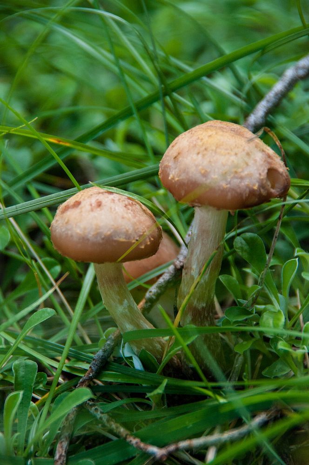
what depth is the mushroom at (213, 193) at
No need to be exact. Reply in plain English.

From the viewpoint of this photo, the mushroom at (213, 193) is 212 millimeters away.

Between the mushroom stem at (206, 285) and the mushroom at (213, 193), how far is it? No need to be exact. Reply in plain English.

The mushroom at (213, 193) and the mushroom stem at (206, 285) sit about 49 millimeters from each other.

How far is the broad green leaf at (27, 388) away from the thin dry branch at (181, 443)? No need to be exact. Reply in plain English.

The segment joining the broad green leaf at (27, 388) and the thin dry branch at (181, 443) has a length of 62 millimeters.

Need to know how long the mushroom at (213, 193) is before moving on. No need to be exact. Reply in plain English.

In the real world, the longest dimension of the mushroom at (213, 193) is about 85 millimeters.

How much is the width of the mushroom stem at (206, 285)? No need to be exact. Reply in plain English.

Edge to edge, the mushroom stem at (206, 285) spans 13 millimeters.

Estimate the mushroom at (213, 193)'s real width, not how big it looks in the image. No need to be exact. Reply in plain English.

The real width of the mushroom at (213, 193) is roughly 42 millimeters.

